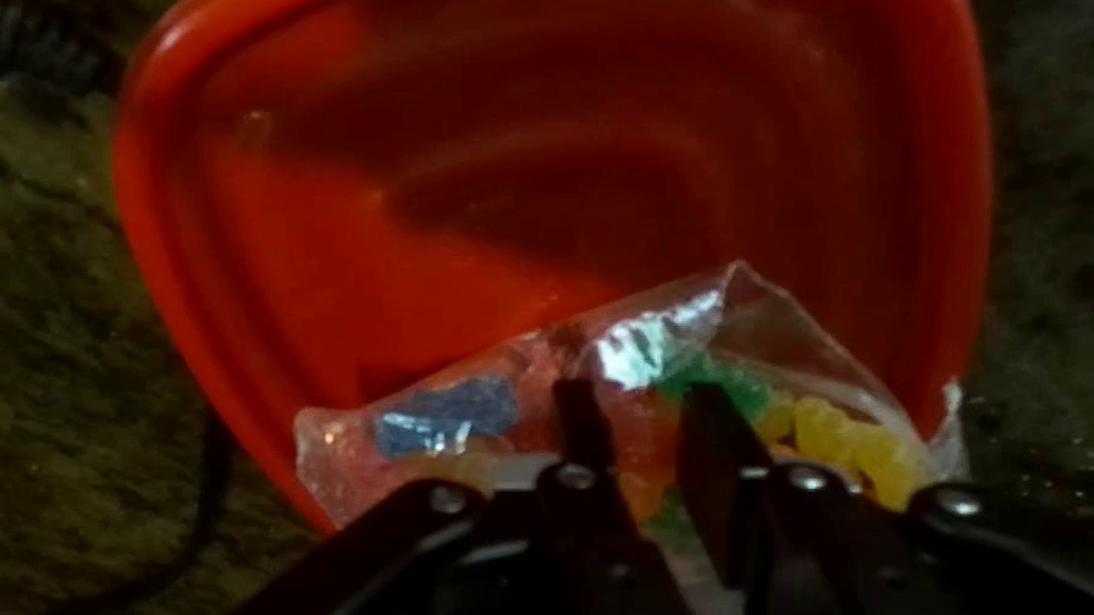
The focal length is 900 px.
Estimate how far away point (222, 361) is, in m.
0.188
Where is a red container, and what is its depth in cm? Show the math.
Position in the image: (491, 111)
Endpoints: (136, 254), (985, 111)
Apparent size = sqrt((985 - 136)**2 + (254 - 111)**2) = 861 px
Actual size ~ 15.1 cm
Depth = focal length * actual size / apparent size = 900 * 15.1 / 861 = 15.8 cm
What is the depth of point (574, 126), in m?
0.163
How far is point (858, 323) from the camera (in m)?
0.174
